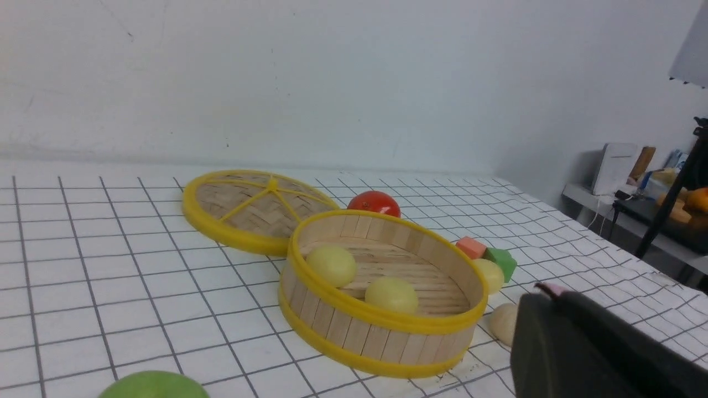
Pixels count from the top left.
Between the spot at pixel <393, 33> and the spot at pixel <584, 224>, the one that comes first in depth is the spot at pixel <393, 33>.
The range offset of the spot at pixel <35, 208> beyond the spot at pixel <574, 353> is 46.6 cm.
The estimated distance from the spot at pixel <35, 208> to the spot at pixel <584, 224> is 140.9 cm.
The actual distance between the spot at pixel <154, 192> and the spot at pixel <686, 258> is close to 120.2 cm.
Looking through the camera, the spot at pixel <686, 258> is about 120.7 cm away.
